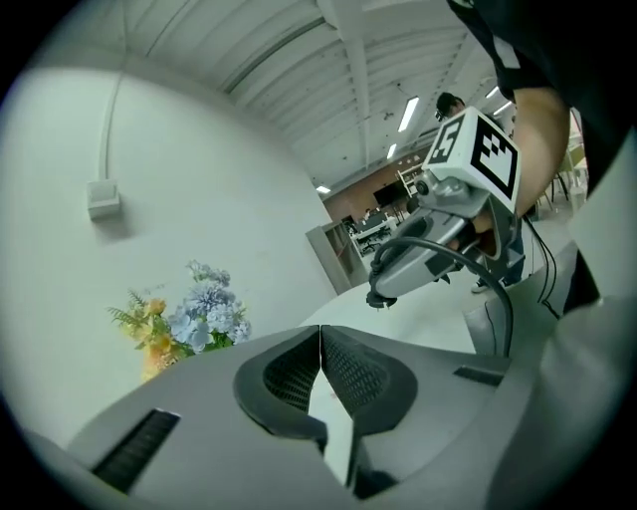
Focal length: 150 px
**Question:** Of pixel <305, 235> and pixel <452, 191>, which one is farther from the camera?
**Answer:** pixel <305, 235>

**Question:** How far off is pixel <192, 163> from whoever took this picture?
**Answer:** 0.460 m

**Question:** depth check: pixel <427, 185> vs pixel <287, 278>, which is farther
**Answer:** pixel <287, 278>

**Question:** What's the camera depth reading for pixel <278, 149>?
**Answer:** 1.354 m

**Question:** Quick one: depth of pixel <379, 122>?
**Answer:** 2.411 m

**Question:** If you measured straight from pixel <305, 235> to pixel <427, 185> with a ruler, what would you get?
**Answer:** 1.008 m

